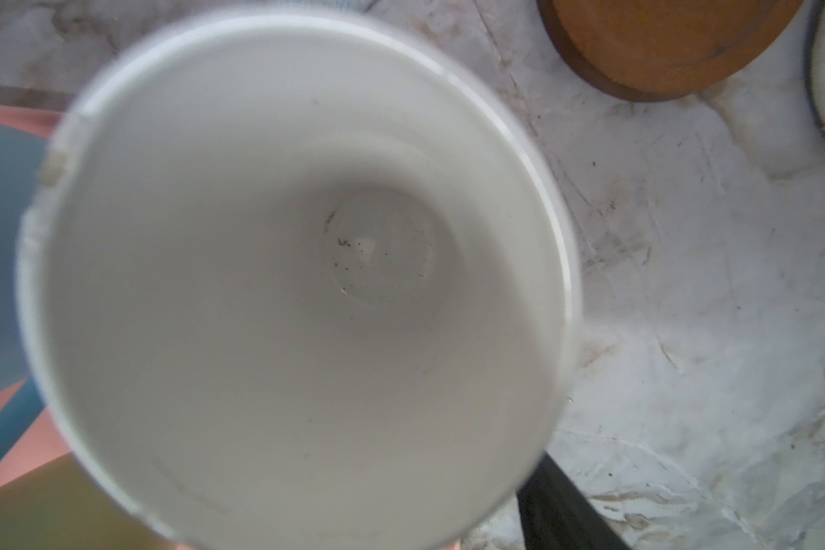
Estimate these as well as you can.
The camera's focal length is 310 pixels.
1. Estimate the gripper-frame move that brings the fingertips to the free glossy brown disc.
Right by 9.5 cm, then up by 10.7 cm, then forward by 9.0 cm
